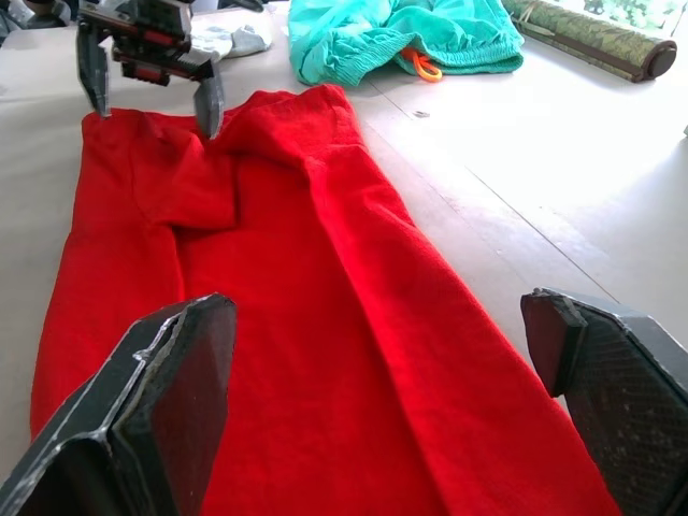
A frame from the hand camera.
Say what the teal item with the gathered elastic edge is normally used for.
Wearing as clothing
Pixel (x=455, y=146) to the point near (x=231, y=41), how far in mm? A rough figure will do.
297
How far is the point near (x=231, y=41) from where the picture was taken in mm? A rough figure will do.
463
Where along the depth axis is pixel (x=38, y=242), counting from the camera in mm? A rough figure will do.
231
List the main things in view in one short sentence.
There is a red garment, a teal fabric item with an orange cord, a rolled-up patterned mat, some grey and white fabric, and black robot grippers.
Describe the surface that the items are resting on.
A pale, flat tabletop with visible seams
